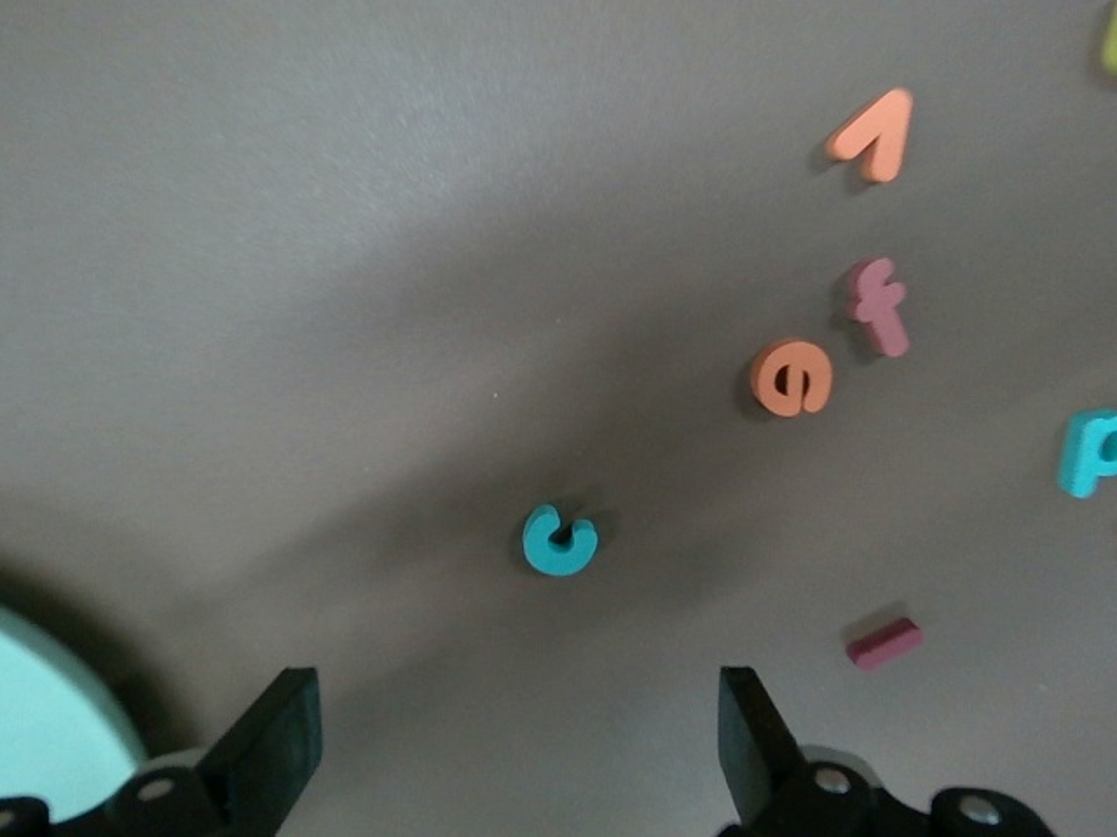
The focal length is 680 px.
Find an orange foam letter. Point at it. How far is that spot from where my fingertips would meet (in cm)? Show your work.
Where the fingertips would meet: at (521, 681), depth ≈ 16.4 cm
Orange foam letter: at (796, 361), depth ≈ 22.1 cm
Ahead = object depth − fingertip depth = 22.1 − 16.4 = 5.7 cm
Right of the fingertips ≈ 8.6 cm
Down from the fingertips ≈ -8.3 cm
Straight-line distance = √(ahead² + right² + down²) = √(5.7² + 8.6² + (-8.3)²) = 13.2 cm
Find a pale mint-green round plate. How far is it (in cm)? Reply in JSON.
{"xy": [72, 745], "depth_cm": 22.8}
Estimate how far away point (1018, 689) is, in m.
0.283
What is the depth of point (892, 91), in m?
0.198
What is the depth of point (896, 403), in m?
0.236
